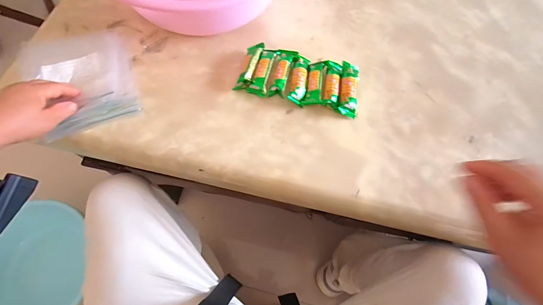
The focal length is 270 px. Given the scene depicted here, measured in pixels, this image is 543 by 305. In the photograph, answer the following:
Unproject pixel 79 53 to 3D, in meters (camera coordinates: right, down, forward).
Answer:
(-0.311, -0.161, 0.443)

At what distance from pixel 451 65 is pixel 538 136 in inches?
6.65

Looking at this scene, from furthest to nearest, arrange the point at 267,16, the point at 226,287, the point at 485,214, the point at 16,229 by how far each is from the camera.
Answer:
the point at 16,229
the point at 267,16
the point at 226,287
the point at 485,214

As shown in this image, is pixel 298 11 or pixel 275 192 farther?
pixel 298 11

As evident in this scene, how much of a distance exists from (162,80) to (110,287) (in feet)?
1.031

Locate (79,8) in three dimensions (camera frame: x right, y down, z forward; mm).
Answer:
(-344, -257, 488)

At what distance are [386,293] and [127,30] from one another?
60.8 cm

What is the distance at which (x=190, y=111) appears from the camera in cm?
41.9

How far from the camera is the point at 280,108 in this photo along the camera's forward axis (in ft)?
1.391

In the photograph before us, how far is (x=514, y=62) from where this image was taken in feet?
1.579

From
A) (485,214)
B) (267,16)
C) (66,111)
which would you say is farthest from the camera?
(267,16)

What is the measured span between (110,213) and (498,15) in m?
0.768

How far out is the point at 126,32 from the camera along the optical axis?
0.476m

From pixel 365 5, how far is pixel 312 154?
0.338 metres

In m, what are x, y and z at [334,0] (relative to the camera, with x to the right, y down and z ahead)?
(0.123, -0.295, 0.529)

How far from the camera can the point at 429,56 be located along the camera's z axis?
0.478 metres

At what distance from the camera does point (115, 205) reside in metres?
0.399

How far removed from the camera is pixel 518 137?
419 mm

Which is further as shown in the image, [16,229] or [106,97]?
[16,229]

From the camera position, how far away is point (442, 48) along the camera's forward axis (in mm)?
487

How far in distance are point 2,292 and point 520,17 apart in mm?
1343

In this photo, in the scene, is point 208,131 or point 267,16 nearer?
point 208,131

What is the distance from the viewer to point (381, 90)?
1.445 feet
